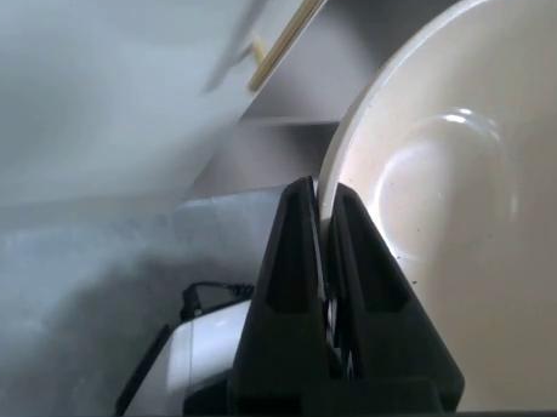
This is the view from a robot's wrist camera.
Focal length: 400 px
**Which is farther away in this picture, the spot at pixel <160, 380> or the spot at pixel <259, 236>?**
The spot at pixel <259, 236>

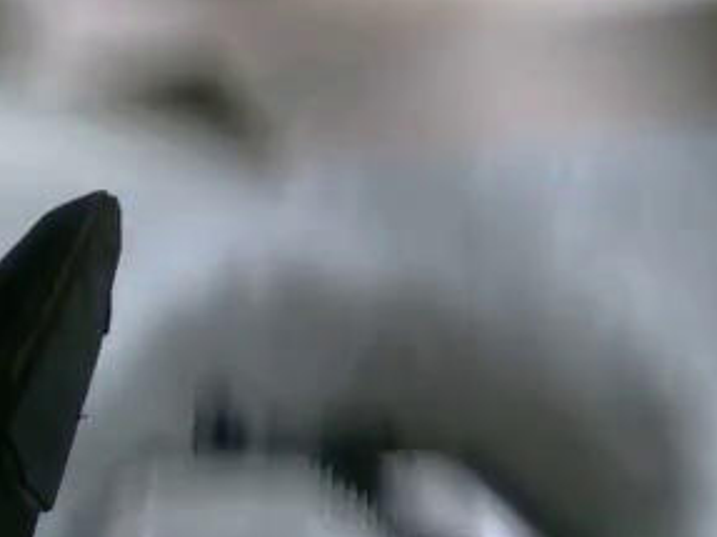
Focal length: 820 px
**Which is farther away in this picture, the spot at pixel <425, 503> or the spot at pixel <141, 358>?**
The spot at pixel <141, 358>

